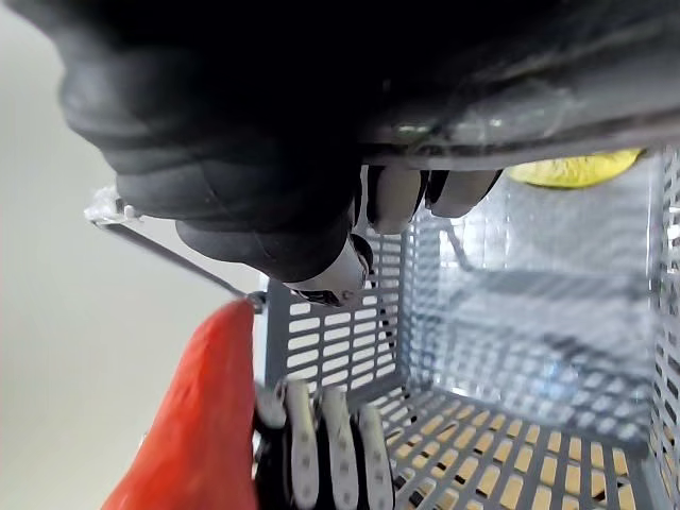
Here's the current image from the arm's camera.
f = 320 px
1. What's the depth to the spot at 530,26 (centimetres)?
4.9
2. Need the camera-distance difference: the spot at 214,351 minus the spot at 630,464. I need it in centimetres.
-13.6
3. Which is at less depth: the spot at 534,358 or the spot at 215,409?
spot at 215,409
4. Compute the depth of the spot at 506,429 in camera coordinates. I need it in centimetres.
27.7
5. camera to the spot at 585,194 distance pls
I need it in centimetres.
26.3
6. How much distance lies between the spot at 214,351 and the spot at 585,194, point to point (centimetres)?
30.7
